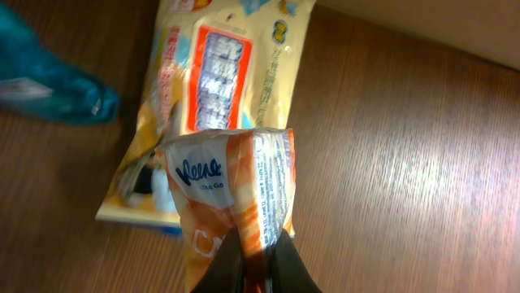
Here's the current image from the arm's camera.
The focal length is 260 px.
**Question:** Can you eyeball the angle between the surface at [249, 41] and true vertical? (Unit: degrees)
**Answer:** 81°

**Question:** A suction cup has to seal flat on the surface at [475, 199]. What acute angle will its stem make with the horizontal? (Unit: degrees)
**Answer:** 90°

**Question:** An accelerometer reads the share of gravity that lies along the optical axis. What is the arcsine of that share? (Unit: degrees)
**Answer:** 80°

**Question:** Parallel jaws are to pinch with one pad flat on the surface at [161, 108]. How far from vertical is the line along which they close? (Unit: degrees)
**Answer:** 26°

